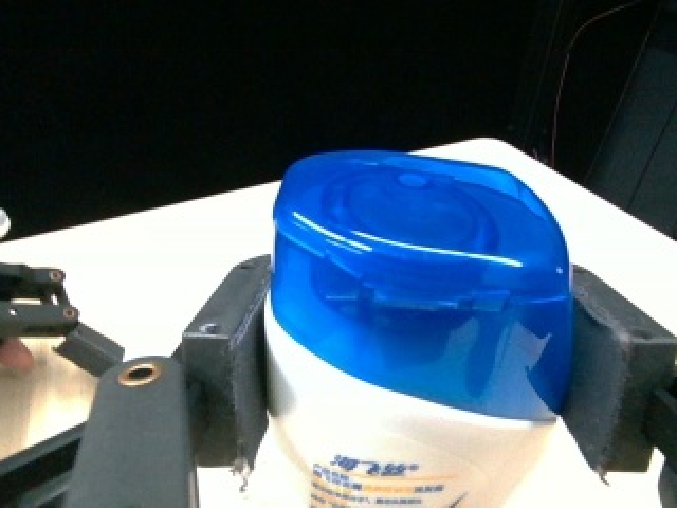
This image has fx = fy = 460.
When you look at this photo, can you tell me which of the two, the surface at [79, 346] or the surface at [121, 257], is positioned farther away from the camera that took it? the surface at [121, 257]
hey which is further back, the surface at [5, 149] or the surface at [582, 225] the surface at [5, 149]
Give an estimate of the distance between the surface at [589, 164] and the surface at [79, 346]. 134.4 cm
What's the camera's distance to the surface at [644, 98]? 107.1 cm
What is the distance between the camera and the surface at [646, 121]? 108.7 cm
